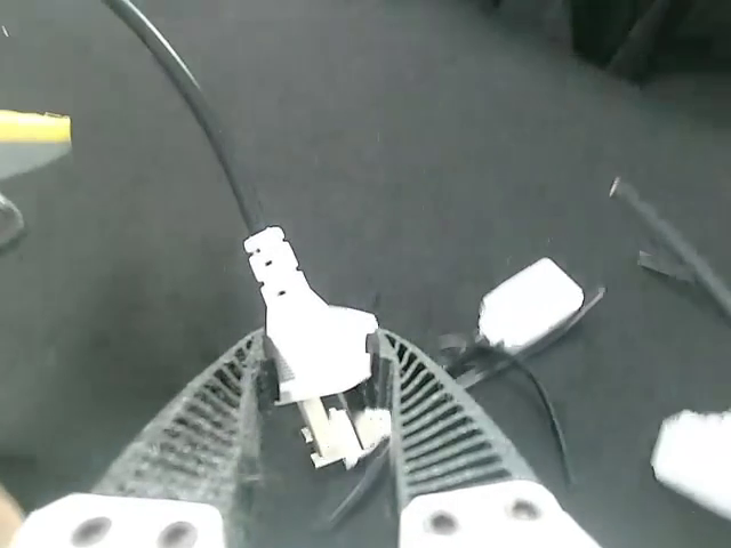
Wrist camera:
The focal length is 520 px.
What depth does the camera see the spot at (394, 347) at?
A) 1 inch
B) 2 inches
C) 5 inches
C
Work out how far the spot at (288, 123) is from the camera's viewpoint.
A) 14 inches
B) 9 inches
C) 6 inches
A
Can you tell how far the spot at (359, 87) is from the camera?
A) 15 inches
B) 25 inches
A
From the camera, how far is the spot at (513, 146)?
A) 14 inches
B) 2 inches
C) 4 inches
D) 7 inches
A
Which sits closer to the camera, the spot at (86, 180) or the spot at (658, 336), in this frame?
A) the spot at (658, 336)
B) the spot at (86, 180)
A
